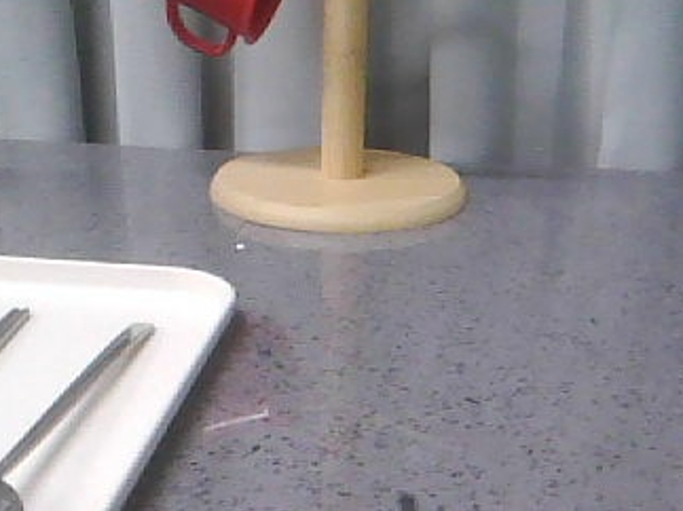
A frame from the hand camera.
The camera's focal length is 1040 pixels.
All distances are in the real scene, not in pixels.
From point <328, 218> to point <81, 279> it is 149 mm.
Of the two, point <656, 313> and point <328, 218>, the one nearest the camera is point <656, 313>.
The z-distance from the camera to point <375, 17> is 691 mm.
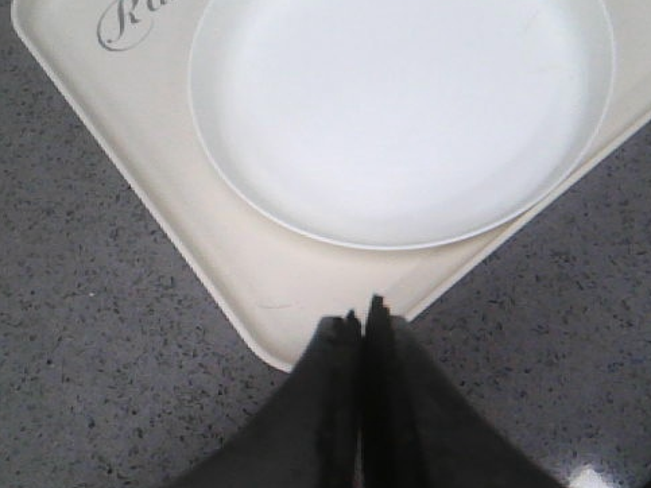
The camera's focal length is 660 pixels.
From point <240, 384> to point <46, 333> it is 88 mm.
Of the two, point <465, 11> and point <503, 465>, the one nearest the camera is point <503, 465>.
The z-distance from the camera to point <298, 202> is 289 mm.
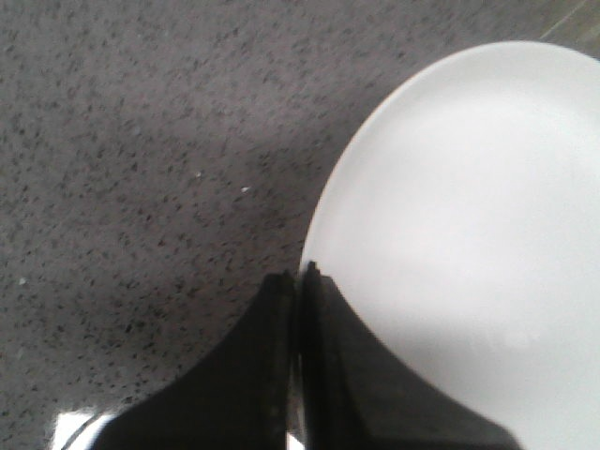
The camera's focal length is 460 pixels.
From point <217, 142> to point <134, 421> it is 180 mm.
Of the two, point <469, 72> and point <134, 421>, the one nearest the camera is point <134, 421>.
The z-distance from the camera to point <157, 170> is 219 mm.
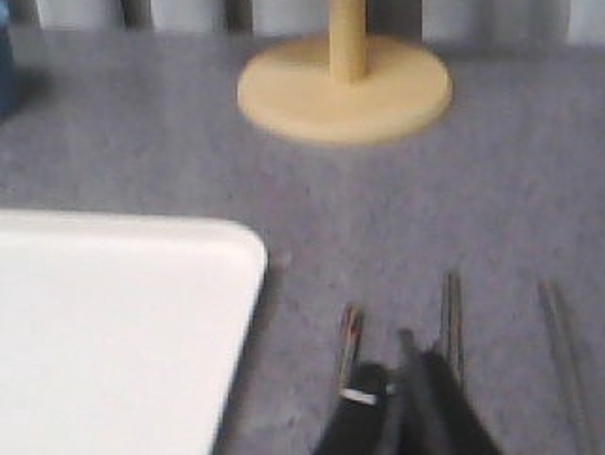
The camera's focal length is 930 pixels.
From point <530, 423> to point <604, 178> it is 203 mm.
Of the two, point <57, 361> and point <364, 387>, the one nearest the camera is point <364, 387>.
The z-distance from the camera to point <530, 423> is 394 mm.
